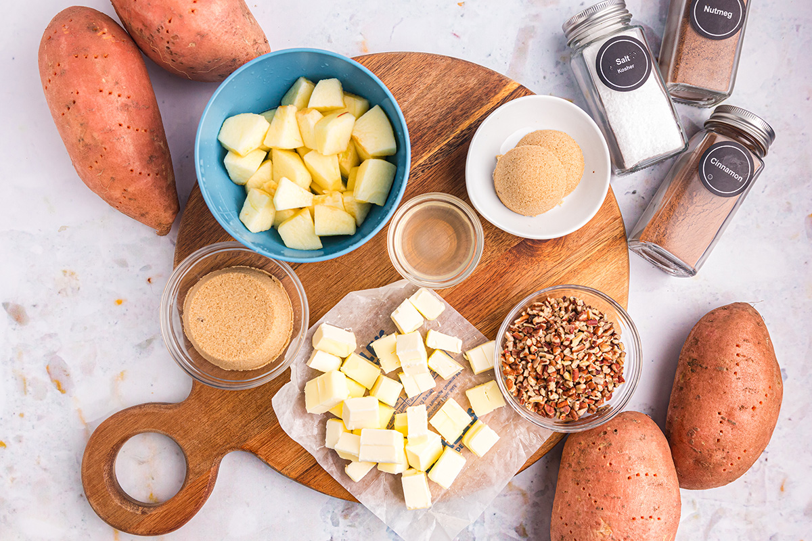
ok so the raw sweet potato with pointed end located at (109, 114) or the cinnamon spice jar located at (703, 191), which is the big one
raw sweet potato with pointed end
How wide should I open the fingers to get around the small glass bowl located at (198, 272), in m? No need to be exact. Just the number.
0.09
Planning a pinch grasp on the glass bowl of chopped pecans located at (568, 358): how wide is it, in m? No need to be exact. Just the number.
0.09
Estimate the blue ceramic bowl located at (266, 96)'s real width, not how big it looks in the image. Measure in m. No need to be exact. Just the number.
0.12
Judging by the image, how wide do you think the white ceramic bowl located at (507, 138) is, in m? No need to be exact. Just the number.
0.09
